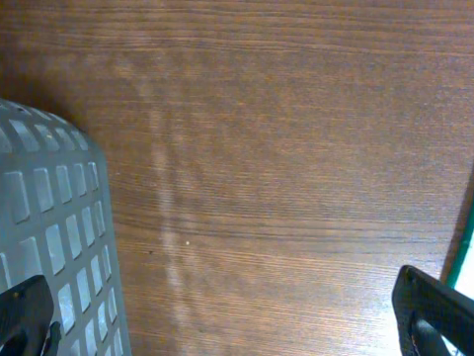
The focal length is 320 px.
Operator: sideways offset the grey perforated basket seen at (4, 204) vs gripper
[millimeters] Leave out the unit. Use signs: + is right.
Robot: -99
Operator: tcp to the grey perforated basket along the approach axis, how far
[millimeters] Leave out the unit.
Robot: 60
